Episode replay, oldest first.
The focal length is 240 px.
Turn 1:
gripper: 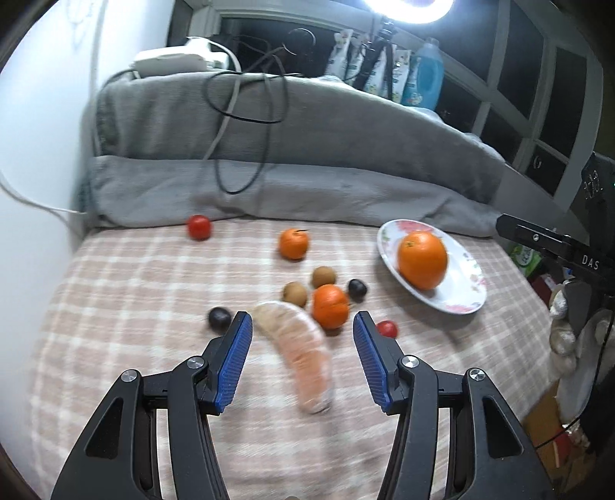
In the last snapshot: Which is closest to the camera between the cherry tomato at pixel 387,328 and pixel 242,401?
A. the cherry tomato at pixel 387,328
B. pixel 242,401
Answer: B
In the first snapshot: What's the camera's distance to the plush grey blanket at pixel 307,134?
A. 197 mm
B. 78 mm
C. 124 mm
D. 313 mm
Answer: D
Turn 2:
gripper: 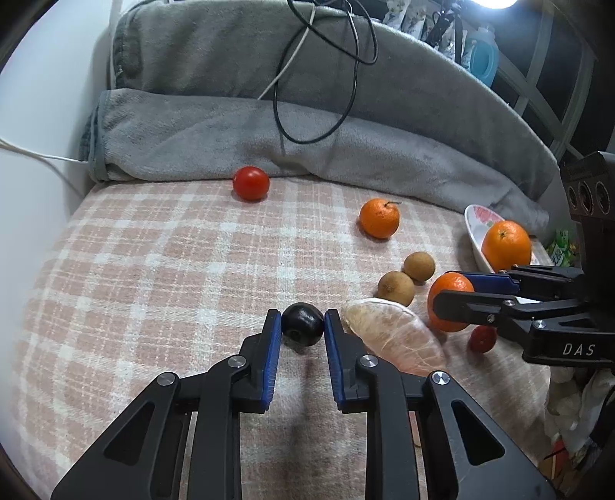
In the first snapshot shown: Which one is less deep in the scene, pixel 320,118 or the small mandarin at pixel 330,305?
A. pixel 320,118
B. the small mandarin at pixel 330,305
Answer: B
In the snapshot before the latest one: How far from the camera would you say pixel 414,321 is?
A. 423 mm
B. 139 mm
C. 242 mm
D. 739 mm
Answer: C
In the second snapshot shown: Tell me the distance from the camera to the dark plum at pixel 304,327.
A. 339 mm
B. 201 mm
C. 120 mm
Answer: C
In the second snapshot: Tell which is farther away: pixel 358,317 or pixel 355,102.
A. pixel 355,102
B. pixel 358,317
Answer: A
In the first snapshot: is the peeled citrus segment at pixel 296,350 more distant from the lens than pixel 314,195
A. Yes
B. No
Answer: B
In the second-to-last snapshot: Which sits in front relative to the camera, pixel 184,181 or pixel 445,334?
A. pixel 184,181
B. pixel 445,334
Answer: B
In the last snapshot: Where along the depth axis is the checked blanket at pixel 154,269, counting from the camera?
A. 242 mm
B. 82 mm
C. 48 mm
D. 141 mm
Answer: D
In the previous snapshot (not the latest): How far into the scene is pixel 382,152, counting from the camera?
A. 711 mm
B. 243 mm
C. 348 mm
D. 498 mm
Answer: C
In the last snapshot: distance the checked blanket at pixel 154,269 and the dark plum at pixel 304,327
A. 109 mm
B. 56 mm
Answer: A
